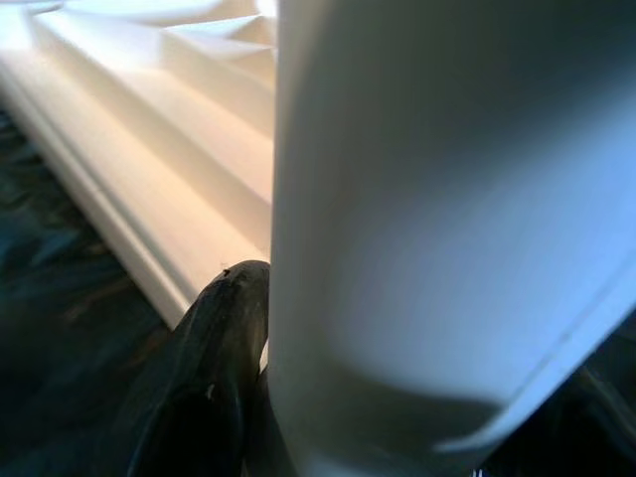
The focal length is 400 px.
the leg @ column 428, row 199 to pixel column 219, row 363 straight line = 3.8 cm
lens-to-leg @ column 428, row 199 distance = 4.5 cm
pixel column 219, row 394 camera distance = 5.7 cm
